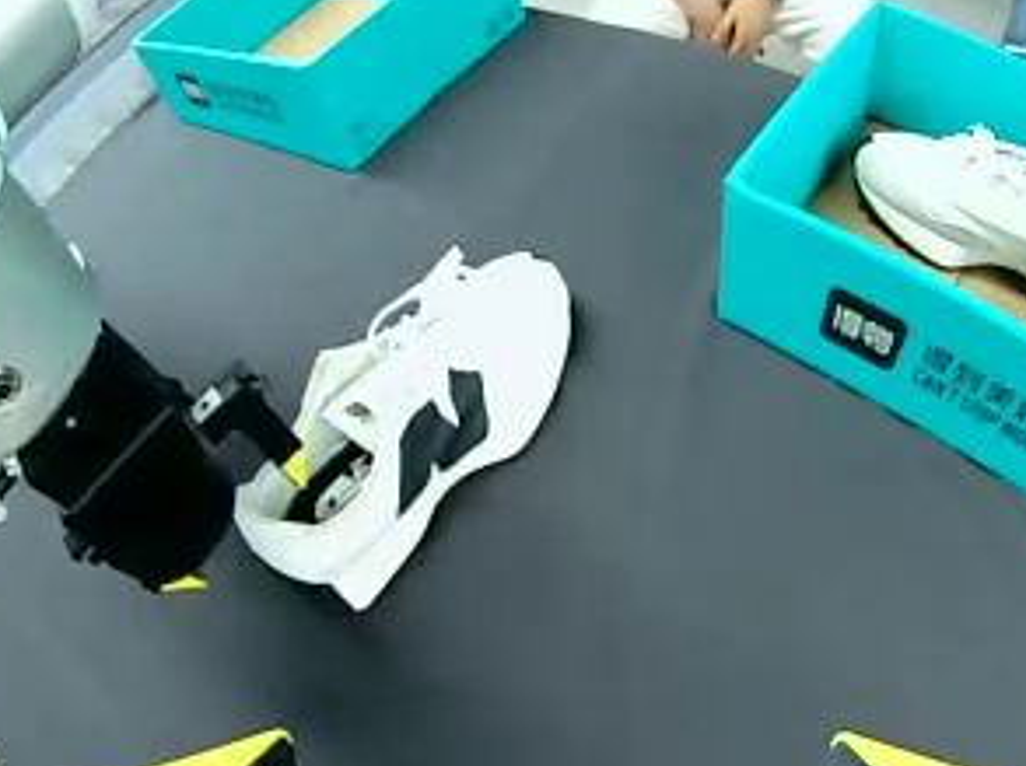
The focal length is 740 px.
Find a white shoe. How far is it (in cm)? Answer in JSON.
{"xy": [446, 389], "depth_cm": 46.9}
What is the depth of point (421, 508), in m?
0.482
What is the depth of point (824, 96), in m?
0.482
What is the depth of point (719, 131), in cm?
62.4
